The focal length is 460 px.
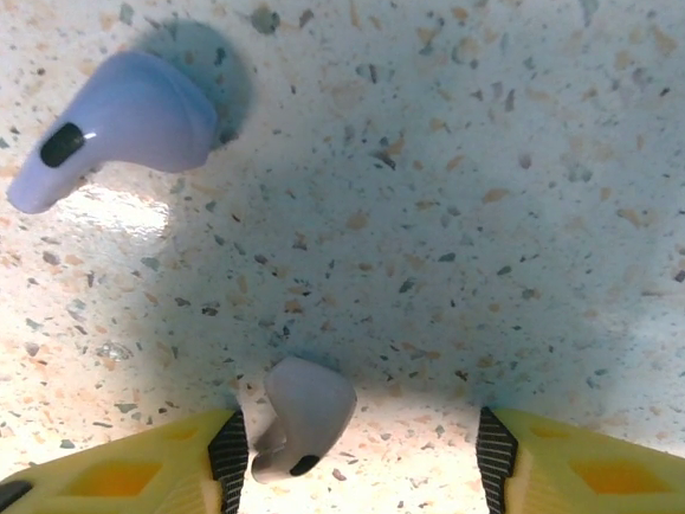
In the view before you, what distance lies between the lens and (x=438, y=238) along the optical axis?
0.241 feet

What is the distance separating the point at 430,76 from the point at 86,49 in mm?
46

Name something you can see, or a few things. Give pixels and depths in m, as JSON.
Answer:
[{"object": "pale earbud", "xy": [305, 411], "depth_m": 0.079}, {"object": "lavender earbud", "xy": [116, 124], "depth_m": 0.055}]

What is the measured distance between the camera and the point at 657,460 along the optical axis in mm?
65

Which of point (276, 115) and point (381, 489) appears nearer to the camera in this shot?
point (276, 115)

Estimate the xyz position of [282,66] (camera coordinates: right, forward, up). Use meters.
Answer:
(-0.008, 0.063, 0.026)

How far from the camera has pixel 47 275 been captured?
0.078m

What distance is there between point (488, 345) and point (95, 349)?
0.233 feet

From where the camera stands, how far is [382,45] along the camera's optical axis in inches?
2.42

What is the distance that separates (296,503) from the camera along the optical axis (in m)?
0.102

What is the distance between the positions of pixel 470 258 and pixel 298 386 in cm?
3.6

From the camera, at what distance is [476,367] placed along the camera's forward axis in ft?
0.277

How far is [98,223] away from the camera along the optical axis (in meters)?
0.074

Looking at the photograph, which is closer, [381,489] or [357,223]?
[357,223]

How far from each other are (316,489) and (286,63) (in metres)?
0.085

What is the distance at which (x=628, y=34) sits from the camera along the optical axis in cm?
6.0

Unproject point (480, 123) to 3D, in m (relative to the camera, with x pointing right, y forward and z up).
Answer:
(0.020, 0.066, 0.019)
